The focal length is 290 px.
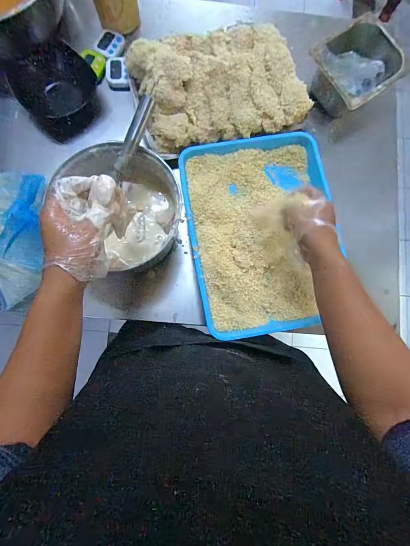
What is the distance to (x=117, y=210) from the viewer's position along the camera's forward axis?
1.321 ft

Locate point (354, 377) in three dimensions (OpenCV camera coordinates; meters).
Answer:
(0.202, 0.142, 0.388)

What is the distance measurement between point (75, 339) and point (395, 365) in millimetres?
404

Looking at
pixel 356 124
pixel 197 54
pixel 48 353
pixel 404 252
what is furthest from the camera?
pixel 404 252

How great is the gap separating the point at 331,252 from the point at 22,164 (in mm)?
737

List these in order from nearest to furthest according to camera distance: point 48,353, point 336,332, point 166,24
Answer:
1. point 48,353
2. point 336,332
3. point 166,24

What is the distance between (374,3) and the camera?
1.867 metres

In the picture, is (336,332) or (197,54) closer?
(336,332)

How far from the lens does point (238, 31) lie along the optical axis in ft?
2.048

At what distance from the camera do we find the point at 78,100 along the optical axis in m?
0.672

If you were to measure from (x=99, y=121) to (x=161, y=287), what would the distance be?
439mm

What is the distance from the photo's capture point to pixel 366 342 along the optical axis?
1.265 feet

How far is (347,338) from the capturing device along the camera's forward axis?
0.407 metres

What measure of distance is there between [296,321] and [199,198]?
12.45 inches

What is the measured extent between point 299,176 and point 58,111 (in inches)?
22.97

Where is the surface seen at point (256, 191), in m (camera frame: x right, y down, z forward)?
(0.112, -0.178, 0.626)

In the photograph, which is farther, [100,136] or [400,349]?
[100,136]

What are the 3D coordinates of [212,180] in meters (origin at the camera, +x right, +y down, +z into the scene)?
(0.016, -0.199, 0.617)

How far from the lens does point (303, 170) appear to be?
0.646 metres

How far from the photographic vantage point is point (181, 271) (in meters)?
0.617

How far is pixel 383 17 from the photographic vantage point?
192.3 centimetres

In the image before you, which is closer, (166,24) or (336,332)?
(336,332)

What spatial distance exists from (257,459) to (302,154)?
0.598 m
